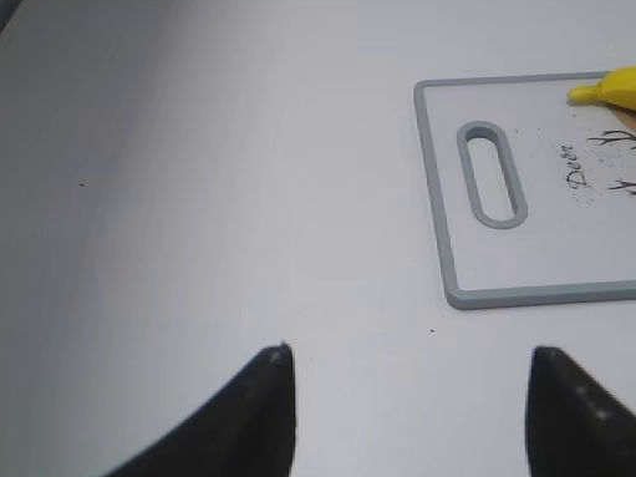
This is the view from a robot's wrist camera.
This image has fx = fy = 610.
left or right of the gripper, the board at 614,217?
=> My answer: right.
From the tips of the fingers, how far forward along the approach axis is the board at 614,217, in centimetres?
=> Roughly 31.2 centimetres.
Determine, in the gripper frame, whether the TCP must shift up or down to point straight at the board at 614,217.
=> Go down.
